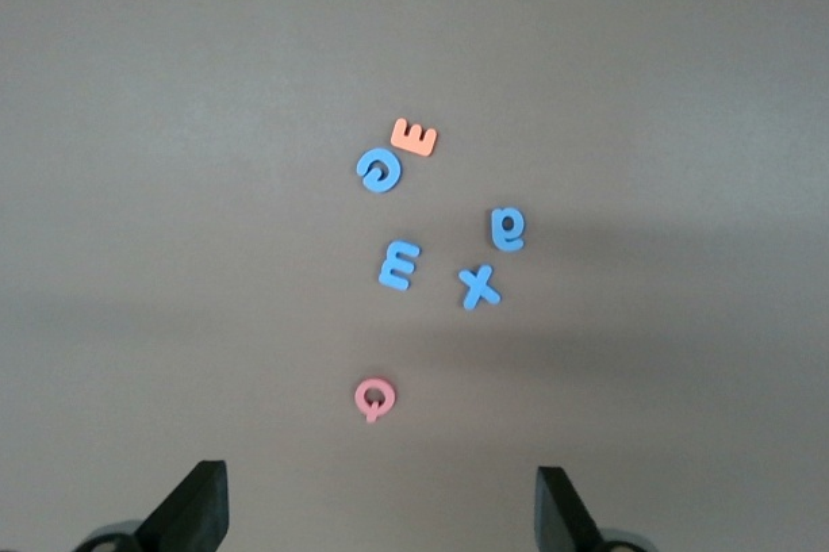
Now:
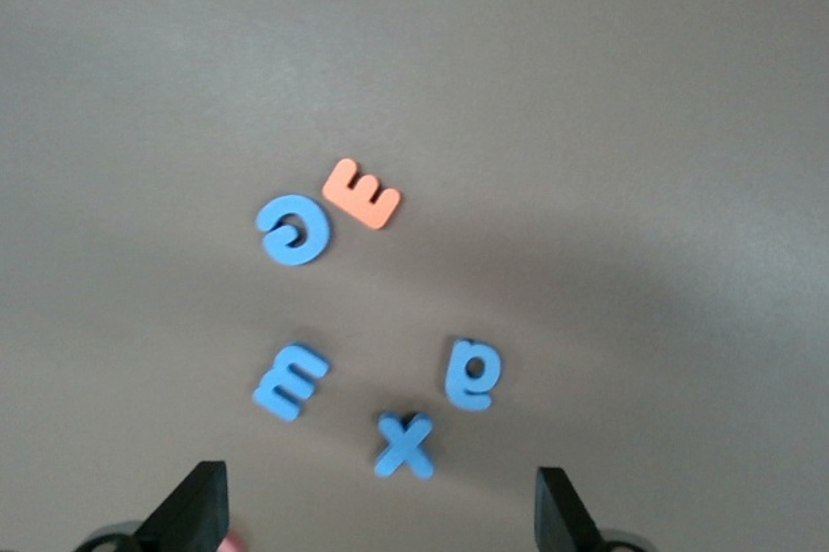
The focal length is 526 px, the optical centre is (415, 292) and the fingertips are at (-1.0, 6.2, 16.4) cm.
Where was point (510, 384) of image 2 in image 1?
[533, 228]
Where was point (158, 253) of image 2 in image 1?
[301, 205]
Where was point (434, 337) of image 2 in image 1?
[478, 212]
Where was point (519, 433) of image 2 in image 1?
[547, 259]
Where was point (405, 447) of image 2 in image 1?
[478, 286]
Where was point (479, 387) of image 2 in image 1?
[513, 235]
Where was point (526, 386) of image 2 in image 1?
[544, 228]
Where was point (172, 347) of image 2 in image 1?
[322, 263]
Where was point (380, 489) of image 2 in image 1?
[470, 319]
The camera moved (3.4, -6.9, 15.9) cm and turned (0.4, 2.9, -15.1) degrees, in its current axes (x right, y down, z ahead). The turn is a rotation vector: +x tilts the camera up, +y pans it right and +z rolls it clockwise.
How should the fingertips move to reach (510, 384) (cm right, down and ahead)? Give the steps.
Match in image 1: (533, 228)
Lens distortion: small
Without the rotation = (533, 228) rotated by (-0.4, -2.9, 15.1) degrees = (517, 261)
Shift in y = 261 - 384 = -123 px
Pixels from centre = 261 - 292 = -31 px
Depth = (focal length * move down - pixels from centre * move ahead) / shift = (526 * (-6.9) - (-31) * 15.9) / (-123) = (-3629.4 - (-492.9)) / (-123) = -3136.5 / (-123) = 25.5 cm
Right of the camera = (x - centre x) * depth / focal length = (510 - 415) * 25.5 / 526 = 4.6 cm
Down from the camera = (y - centre y) * depth / focal length = (384 - 292) * 25.5 / 526 = 4.5 cm
From the fingertips = (right, down, depth) - fingertips = (4.6, 4.5, 25.5) - (-1.0, 6.2, 16.4) = (5.6, -1.7, 9.1) cm
Is that point where the fingertips would close? no
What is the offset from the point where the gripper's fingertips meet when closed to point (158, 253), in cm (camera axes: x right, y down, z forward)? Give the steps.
Match in image 1: (301, 205)
Lens distortion: small
Without the rotation = (301, 205) rotated by (-0.4, -2.9, 15.1) degrees = (300, 177)
Shift in x = 300 - 158 = 142 px
Pixels from centre = 300 - 415 = -115 px
Depth = (focal length * move right - pixels from centre * move ahead) / shift = (526 * 3.4 - (-115) * 15.9) / 142 = (1788.4 - (-1828.5)) / 142 = 3616.9 / 142 = 25.5 cm
Right of the camera = (x - centre x) * depth / focal length = (158 - 415) * 25.5 / 526 = -12.5 cm
Down from the camera = (y - centre y) * depth / focal length = (253 - 292) * 25.5 / 526 = -1.9 cm
From the fingertips = (right, down, depth) - fingertips = (-12.5, -1.9, 25.5) - (-1.0, 6.2, 16.4) = (-11.5, -8.1, 9.1) cm
Is that point where the fingertips would close? no
